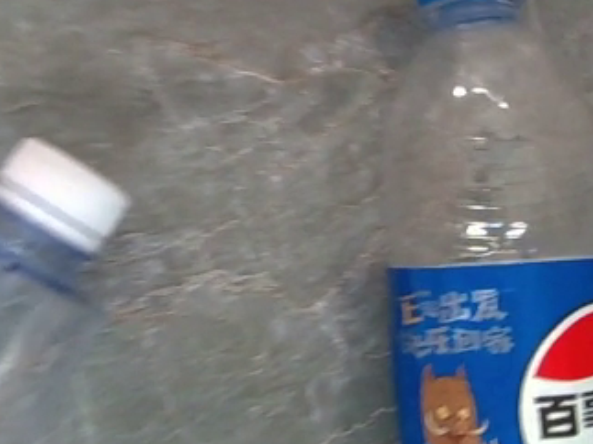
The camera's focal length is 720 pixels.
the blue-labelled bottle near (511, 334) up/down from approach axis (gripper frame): Down: 1.9 inches
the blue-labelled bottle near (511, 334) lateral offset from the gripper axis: Right: 2.4 inches
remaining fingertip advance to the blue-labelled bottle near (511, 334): 2.8 inches
